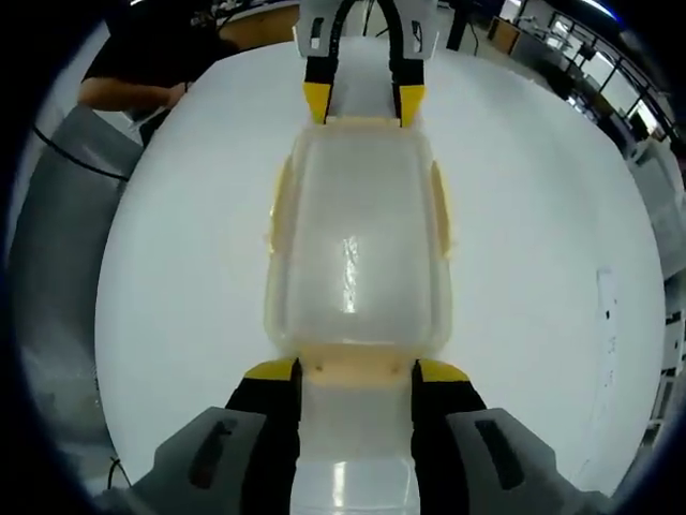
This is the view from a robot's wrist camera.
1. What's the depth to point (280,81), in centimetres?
About 20.9 centimetres.
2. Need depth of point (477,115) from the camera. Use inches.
Estimated at 7.5 inches.
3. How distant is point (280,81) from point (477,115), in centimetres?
I get 24.3 centimetres.
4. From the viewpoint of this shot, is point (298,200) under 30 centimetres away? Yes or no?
Yes.
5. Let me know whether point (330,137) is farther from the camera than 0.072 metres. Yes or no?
Yes.
